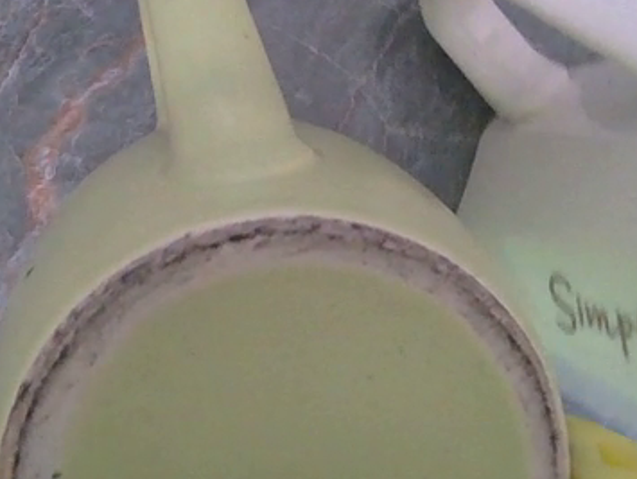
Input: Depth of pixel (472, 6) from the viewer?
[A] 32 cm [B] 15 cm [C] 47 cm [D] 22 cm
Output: B
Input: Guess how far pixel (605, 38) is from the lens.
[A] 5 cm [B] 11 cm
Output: B
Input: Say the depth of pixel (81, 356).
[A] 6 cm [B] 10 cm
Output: A
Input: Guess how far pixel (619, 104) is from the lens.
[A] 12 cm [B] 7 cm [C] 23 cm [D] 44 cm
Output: A
